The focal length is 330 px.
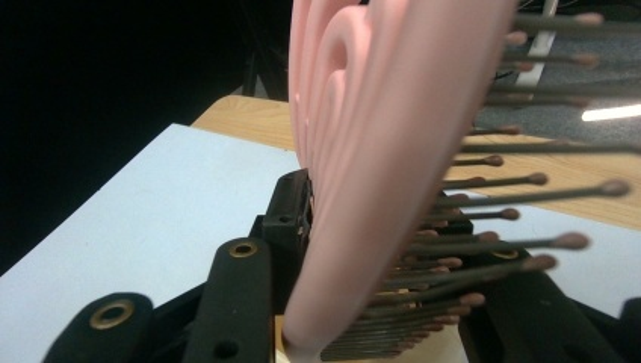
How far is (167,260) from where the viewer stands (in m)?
0.289

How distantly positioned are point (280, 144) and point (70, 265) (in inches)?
9.56

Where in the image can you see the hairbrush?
(378, 136)

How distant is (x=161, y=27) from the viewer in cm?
106.9

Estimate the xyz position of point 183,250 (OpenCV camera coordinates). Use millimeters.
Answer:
(-121, 62, 292)

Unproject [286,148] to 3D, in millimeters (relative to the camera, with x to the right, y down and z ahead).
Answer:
(-38, -37, 376)

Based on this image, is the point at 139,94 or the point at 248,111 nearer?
the point at 248,111

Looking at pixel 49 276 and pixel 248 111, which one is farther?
pixel 248 111

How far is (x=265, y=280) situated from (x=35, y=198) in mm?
1139

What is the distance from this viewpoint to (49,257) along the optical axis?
0.332 meters

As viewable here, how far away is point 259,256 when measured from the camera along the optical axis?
0.230ft

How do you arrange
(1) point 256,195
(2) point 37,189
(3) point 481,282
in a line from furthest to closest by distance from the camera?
1. (2) point 37,189
2. (1) point 256,195
3. (3) point 481,282

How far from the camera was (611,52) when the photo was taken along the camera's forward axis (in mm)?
1225

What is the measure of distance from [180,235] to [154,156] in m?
0.148

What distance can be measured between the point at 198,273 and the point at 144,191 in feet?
0.486

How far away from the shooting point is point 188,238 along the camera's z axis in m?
0.301

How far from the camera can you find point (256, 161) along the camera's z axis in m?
0.350

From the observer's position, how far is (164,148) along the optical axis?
0.412 metres
